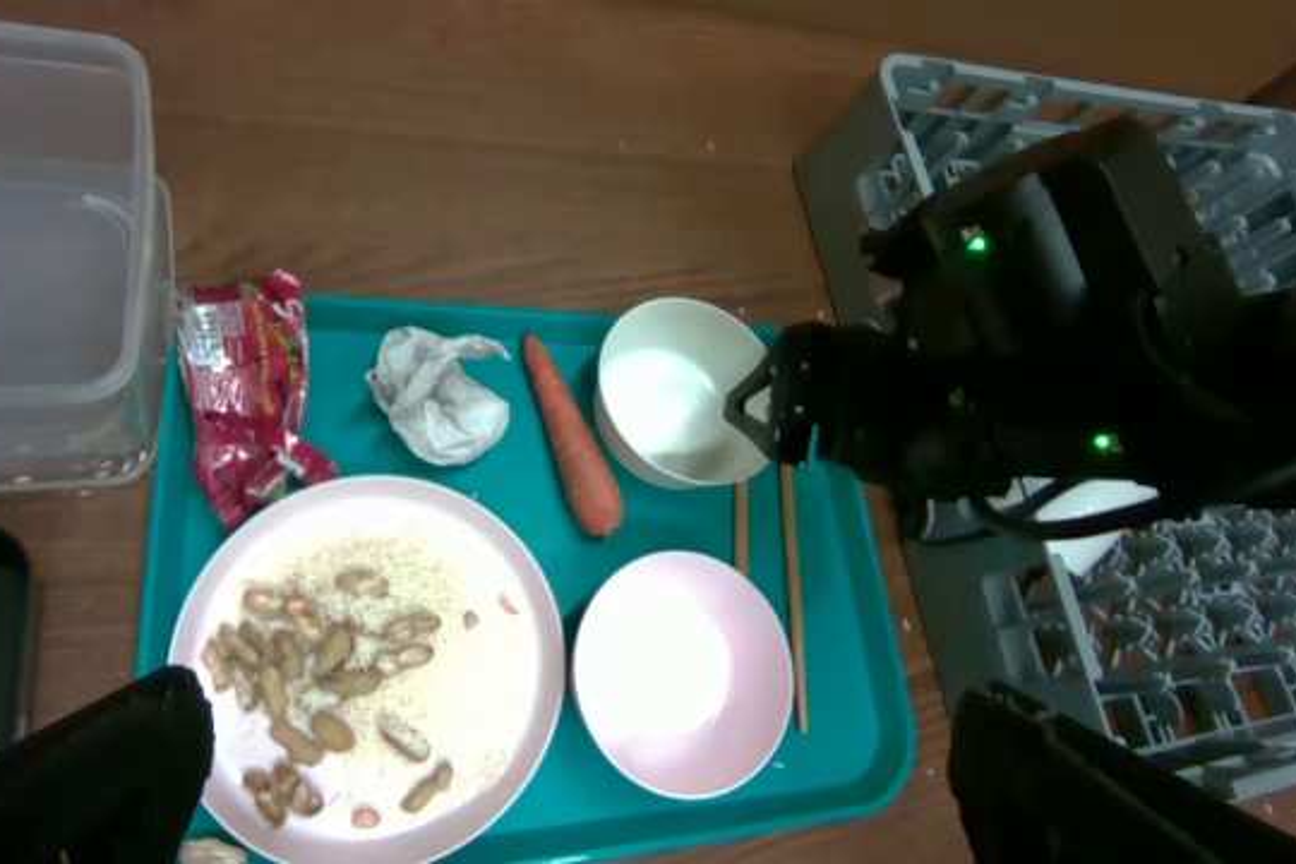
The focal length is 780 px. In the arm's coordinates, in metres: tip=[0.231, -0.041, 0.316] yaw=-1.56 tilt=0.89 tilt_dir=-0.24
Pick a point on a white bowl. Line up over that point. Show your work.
White bowl: pixel (685, 351)
Going straight down, the gripper lands at: (378, 744)
Offset right in the picture ≈ 0.158 m
Offset up in the picture ≈ 0.228 m
Picture right, in the arm's axes = (cos(yaw), sin(yaw)) = (cos(-1.56), sin(-1.56)) = (0.011, -1.000)
Picture up, in the arm's axes = (-sin(yaw), cos(yaw)) = (1.000, 0.011)
Move = offset right * picture right + offset up * picture up = 0.158 * (0.011, -1.000) + 0.228 * (1.000, 0.011) = (0.230, -0.155) m
New position = tip + move = (0.231, -0.041) + (0.230, -0.155) = (0.461, -0.196) m
Distance to move = sqrt(0.230^2 + (-0.155)^2) = 0.277 m
Lined up to begin with (within 0.02 m)? 0.277 >= 0.02, so no
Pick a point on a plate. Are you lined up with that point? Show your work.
Plate: pixel (358, 505)
Going straight down, the gripper lands at: (378, 744)
Offset right in the picture ≈ -0.023 m
Offset up in the picture ≈ 0.115 m
Picture right, in the arm's axes = (cos(yaw), sin(yaw)) = (cos(-1.56), sin(-1.56)) = (0.011, -1.000)
Picture up, in the arm's axes = (-sin(yaw), cos(yaw)) = (1.000, 0.011)
Move = offset right * picture right + offset up * picture up = -0.023 * (0.011, -1.000) + 0.115 * (1.000, 0.011) = (0.115, 0.024) m
New position = tip + move = (0.231, -0.041) + (0.115, 0.024) = (0.346, -0.017) m
Distance to move = sqrt(0.115^2 + 0.024^2) = 0.117 m
Lined up (within 0.02 m)? 0.117 >= 0.02, so no
